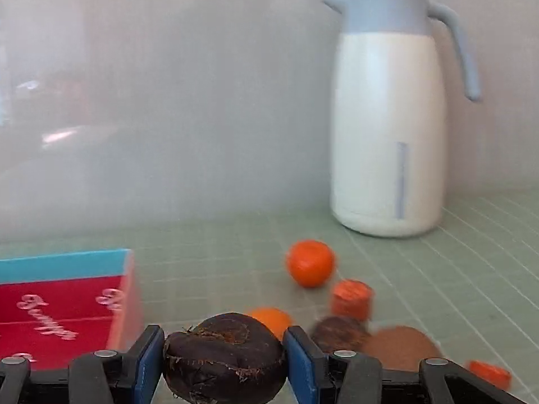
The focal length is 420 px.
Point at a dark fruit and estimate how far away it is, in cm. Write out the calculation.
Pixel: (225, 361)
Endpoints: (164, 365), (285, 358)
Size in pixels = √((285 - 164)² + (365 - 358)²) = 121 px
Physical size ≈ 3.6 cm
Distance from the camera = focal length × physical size / size in pixels = 420 × 3.6 / 121 = 12.5 cm
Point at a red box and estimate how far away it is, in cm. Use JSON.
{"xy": [40, 274], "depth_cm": 30.5}
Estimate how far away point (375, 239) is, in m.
0.419
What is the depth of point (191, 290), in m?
0.359
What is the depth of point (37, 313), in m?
0.315
